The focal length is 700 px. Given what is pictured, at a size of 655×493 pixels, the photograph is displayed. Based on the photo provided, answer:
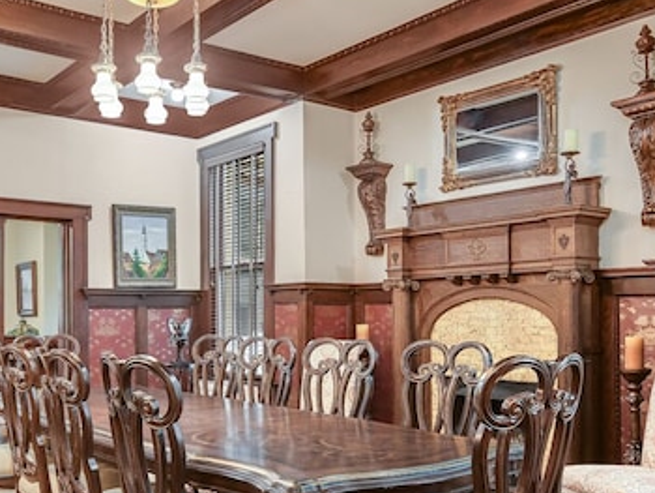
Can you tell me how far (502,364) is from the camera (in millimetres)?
1788

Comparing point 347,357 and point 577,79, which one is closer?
point 347,357

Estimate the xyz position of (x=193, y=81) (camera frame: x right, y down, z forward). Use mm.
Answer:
(-602, -726, 3115)

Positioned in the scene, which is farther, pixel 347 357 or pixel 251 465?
pixel 347 357

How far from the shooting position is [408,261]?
17.0 ft

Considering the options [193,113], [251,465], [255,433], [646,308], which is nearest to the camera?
[251,465]

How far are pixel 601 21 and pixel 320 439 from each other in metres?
3.25

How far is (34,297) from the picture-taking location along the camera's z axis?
28.8 ft

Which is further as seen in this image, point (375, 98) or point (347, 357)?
point (375, 98)

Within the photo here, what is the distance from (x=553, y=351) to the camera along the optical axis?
4379 millimetres

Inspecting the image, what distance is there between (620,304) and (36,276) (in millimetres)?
7113

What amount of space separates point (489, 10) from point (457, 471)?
10.5 feet

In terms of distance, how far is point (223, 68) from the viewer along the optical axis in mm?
5067

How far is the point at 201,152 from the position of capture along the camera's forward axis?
6.63 metres

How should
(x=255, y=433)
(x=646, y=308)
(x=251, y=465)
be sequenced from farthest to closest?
(x=646, y=308)
(x=255, y=433)
(x=251, y=465)

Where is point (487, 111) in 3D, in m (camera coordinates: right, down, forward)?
(1.05, -0.89, 5.03)

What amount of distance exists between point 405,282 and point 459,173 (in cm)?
84

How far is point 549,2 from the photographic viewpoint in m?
4.22

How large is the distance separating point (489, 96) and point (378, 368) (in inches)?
82.7

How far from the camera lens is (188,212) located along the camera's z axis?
21.6 ft

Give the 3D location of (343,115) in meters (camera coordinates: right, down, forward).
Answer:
(0.10, -1.05, 5.90)

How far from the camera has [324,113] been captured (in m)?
5.77

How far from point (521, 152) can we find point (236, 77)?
2030mm
